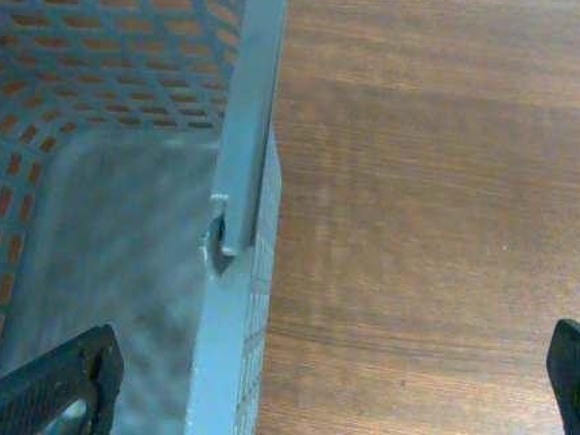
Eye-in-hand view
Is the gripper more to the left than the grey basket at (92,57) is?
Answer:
no
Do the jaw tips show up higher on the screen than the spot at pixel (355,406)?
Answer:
yes
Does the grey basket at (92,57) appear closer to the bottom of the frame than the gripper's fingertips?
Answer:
no
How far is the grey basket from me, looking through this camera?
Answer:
0.315 m
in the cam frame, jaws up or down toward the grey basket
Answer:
up
